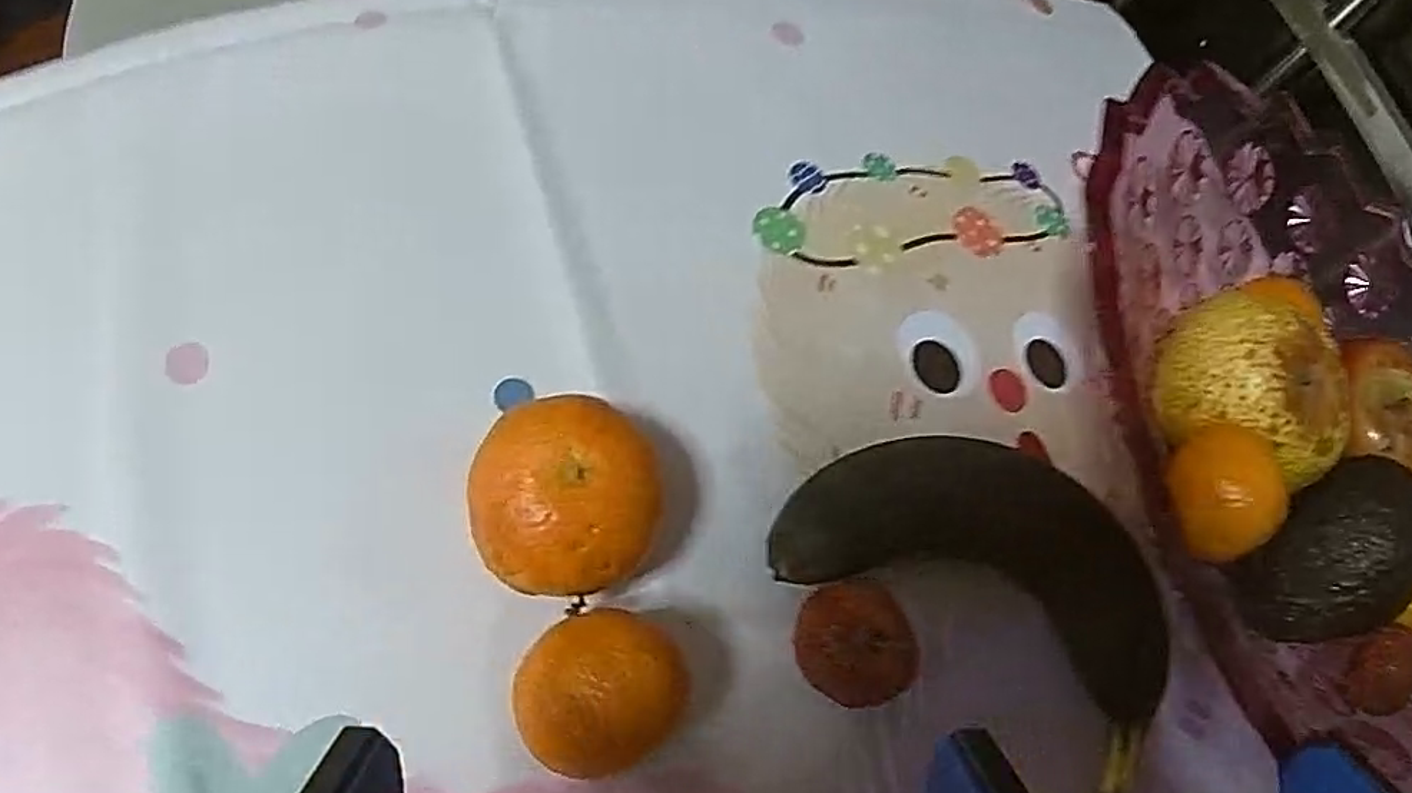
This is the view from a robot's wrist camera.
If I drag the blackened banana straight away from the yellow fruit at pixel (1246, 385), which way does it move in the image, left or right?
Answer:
left
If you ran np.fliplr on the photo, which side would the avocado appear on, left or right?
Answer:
left
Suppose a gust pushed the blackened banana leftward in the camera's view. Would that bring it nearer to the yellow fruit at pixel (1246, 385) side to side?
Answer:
no
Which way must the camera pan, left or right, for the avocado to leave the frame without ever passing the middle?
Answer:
left
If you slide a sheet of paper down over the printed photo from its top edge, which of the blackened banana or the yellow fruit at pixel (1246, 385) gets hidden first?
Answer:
the yellow fruit
